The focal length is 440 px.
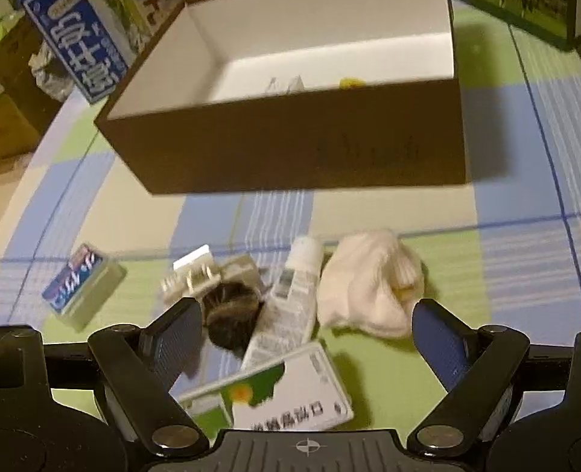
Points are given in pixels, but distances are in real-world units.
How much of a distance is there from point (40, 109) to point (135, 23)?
0.82 m

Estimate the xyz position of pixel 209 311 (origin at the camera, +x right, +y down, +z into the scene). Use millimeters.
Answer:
(-61, 57, 337)

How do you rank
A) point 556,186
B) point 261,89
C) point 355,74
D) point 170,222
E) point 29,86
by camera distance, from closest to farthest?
point 556,186 → point 170,222 → point 355,74 → point 261,89 → point 29,86

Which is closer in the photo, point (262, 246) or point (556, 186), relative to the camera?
point (556, 186)

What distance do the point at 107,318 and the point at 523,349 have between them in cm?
41.7

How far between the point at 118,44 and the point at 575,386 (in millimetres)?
721

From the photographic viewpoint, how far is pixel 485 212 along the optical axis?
35.4cm

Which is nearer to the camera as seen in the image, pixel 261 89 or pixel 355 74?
pixel 355 74

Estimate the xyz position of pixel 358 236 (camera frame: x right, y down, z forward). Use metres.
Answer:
(0.054, 0.001, 0.361)

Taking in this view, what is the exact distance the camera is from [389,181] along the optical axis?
15.49 inches

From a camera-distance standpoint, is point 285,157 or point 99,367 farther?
point 285,157

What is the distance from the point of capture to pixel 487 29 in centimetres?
48.4

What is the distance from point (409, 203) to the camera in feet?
1.26

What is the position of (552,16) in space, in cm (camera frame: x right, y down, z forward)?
(29.2, -24.0, 39.8)

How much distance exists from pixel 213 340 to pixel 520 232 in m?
0.26

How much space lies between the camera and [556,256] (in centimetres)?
30.9

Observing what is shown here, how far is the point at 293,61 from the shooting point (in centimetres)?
56.3

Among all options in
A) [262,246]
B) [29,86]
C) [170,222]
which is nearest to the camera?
[262,246]

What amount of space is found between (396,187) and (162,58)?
326mm

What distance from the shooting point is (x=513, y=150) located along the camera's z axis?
37.7 cm

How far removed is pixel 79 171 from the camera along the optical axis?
23.11 inches

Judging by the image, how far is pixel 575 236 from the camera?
1.019ft

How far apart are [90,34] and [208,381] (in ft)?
1.78
